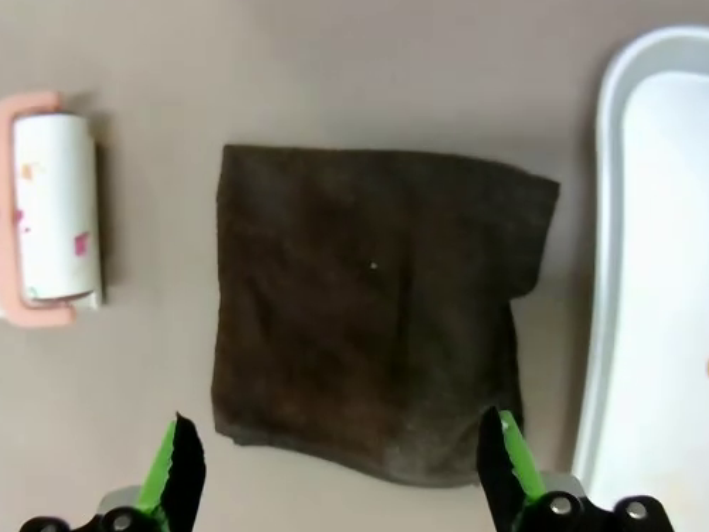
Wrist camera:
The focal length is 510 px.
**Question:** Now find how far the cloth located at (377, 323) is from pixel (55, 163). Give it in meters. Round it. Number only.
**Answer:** 0.19

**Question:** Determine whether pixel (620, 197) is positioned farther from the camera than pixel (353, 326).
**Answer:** No

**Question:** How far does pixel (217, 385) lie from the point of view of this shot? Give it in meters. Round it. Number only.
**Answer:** 0.28

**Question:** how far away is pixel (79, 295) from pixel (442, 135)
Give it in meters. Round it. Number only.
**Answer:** 0.21

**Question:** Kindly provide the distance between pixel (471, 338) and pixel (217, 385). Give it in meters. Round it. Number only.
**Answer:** 0.15

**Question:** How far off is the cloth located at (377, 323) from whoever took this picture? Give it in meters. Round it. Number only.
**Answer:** 0.25

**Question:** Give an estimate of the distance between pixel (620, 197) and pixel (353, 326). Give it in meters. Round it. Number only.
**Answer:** 0.14

